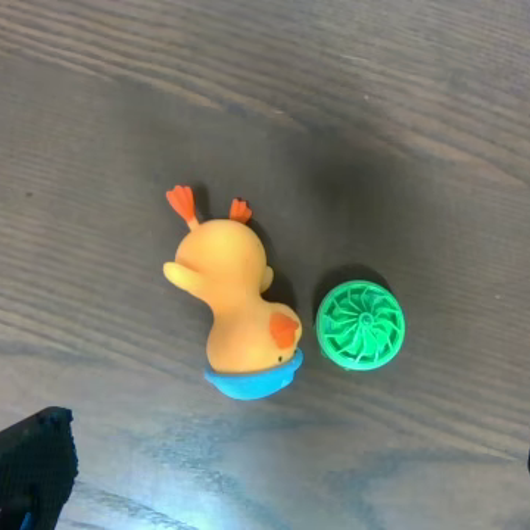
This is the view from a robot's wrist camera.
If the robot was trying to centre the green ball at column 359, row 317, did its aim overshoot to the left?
yes
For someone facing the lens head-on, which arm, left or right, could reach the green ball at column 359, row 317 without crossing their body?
left
